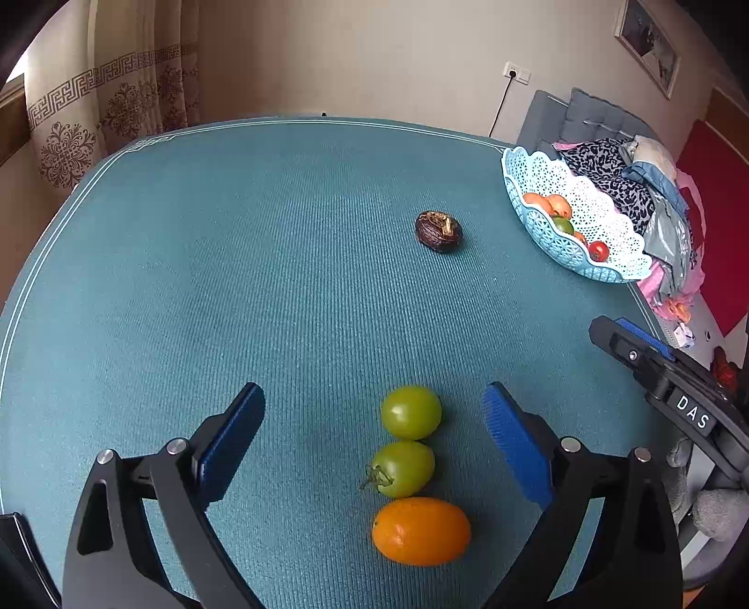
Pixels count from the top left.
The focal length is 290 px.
compared to the light-blue lattice basket at (529, 174), the stemmed green tomato at (403, 469) is more to the left in this shot.
Toward the orange oval fruit at (422, 532), the dark brown wrinkled fruit at (439, 231) must move in the image in this vertical direction: down.
Seen from the camera, the offset of the orange oval fruit at (422, 532) from the light-blue lattice basket at (529, 174) is 19 cm to the left, 27 cm down and 22 cm back.
In distance from the camera, the dark brown wrinkled fruit at (439, 231) compared with the orange oval fruit at (422, 532) is farther.
